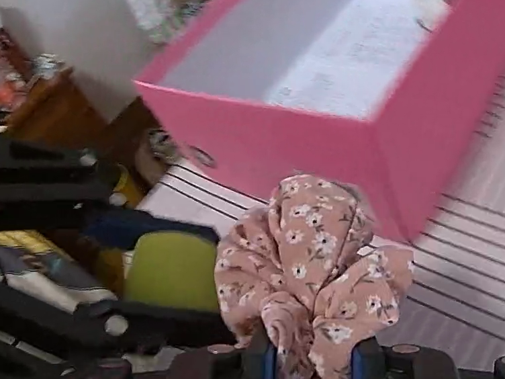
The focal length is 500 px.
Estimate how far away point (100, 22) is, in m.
1.602
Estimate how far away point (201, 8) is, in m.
1.350
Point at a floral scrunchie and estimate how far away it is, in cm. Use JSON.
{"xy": [307, 263], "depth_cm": 14.6}
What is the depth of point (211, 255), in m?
0.190
